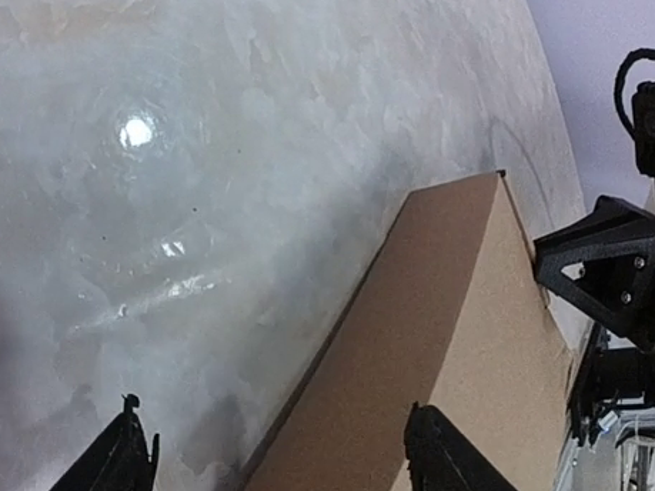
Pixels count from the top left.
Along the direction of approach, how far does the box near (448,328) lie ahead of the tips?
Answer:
6.2 cm
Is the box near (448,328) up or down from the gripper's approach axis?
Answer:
down
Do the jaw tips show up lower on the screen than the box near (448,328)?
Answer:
yes
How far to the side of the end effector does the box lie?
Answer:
6.1 cm right
